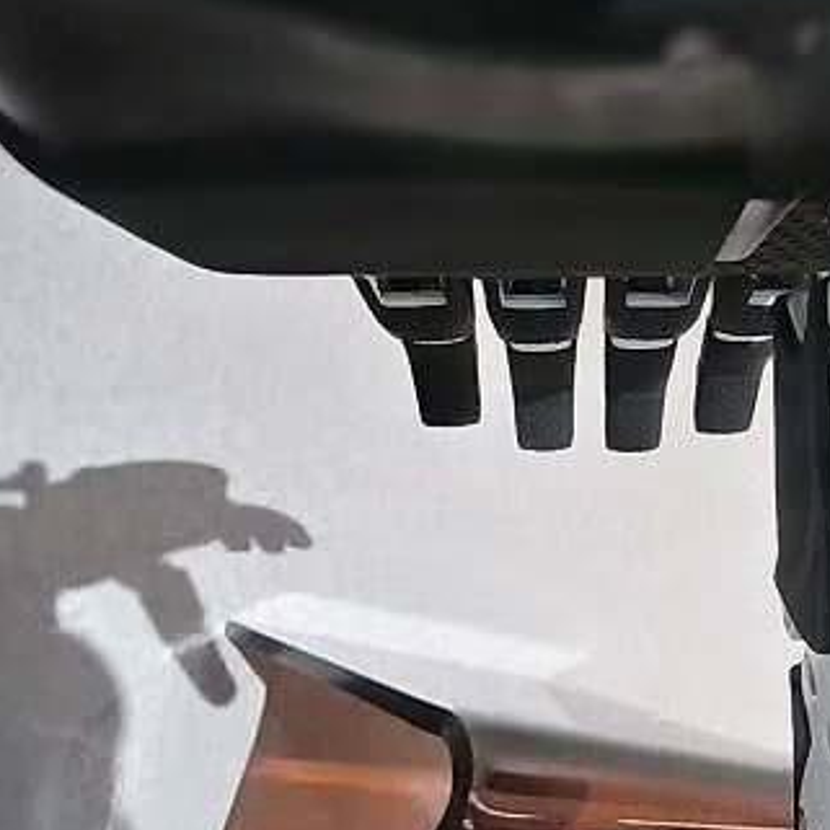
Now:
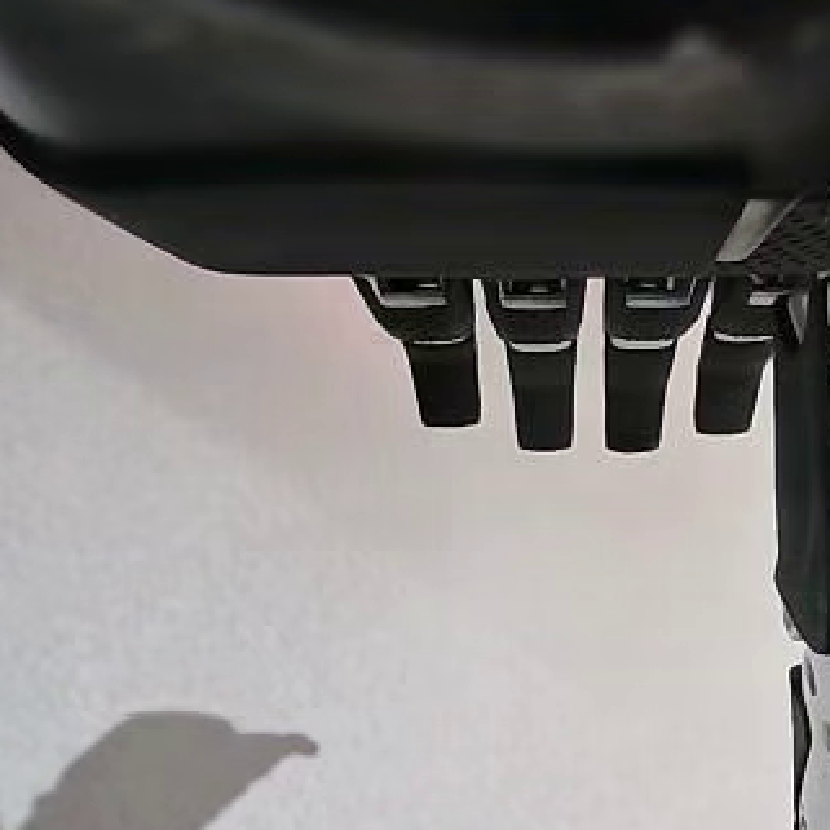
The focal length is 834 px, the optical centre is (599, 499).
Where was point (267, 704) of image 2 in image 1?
[326, 374]
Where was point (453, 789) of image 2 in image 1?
[478, 494]
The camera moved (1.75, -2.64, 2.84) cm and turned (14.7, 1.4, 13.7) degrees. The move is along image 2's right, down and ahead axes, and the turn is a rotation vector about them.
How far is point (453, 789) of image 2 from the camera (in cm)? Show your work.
Match in image 1: (478, 494)
Lens distortion: small
Without the rotation = (478, 494) rotated by (-14.7, -1.4, -13.7) degrees = (481, 744)
Disparity in y = 744 − 789 = -45 px
Pixels from centre = 744 − 499 = 245 px
Depth = (focal length × move down − pixels from centre × move ahead) ÷ disparity = (834 × (-2.64) − 245 × 2.84) ÷ (-45) = (-2201.76 − 695.8) ÷ (-45) = -2897.56 ÷ (-45) = 64.4 cm
